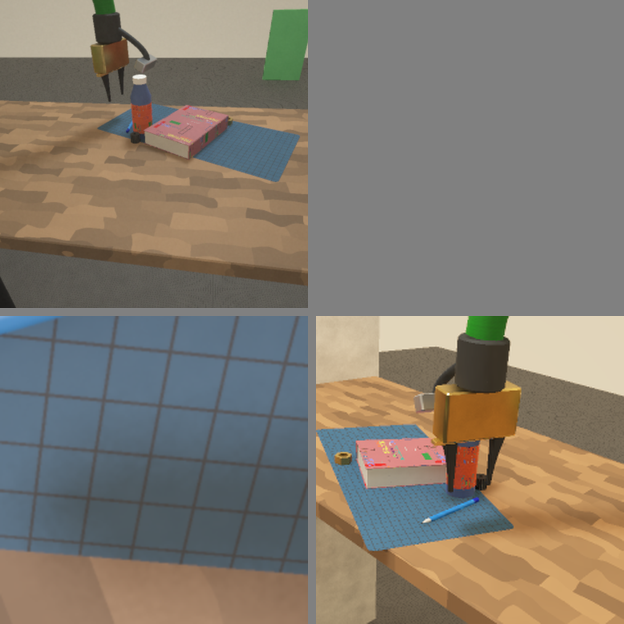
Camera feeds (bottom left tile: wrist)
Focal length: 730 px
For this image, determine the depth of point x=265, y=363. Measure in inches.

6.2 inches.

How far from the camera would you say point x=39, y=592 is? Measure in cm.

About 17.8 centimetres.

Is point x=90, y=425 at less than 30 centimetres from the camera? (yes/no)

yes

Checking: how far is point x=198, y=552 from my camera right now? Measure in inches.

Somewhere near 7.0 inches.

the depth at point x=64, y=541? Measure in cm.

I'd say 17.2 centimetres.

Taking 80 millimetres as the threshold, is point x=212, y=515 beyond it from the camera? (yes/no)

yes

